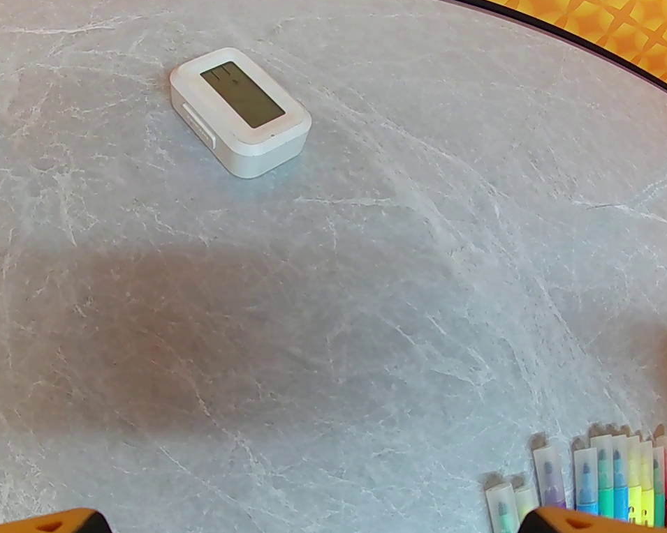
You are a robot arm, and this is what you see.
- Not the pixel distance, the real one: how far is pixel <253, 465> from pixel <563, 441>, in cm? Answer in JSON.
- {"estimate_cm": 18.7}
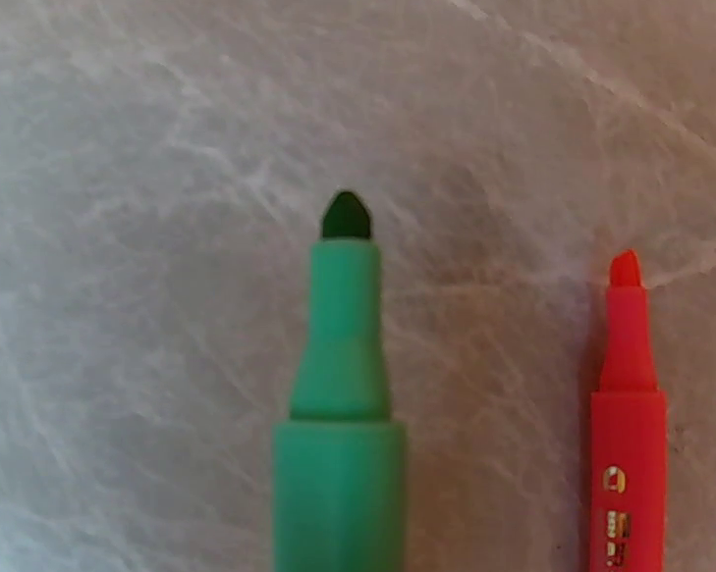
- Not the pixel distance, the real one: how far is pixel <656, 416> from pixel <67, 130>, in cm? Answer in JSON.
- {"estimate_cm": 11.9}
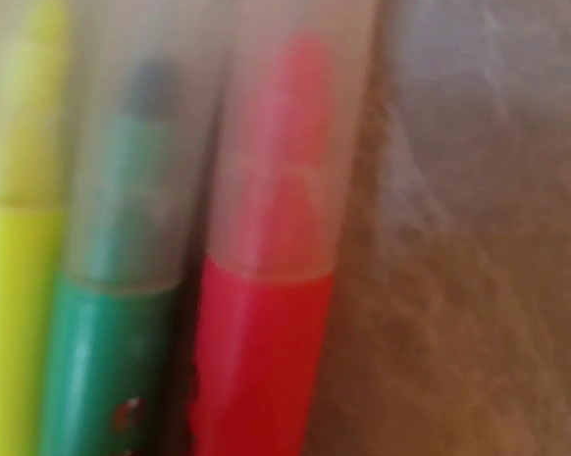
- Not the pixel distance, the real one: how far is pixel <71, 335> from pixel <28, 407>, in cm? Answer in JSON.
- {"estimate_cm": 1.3}
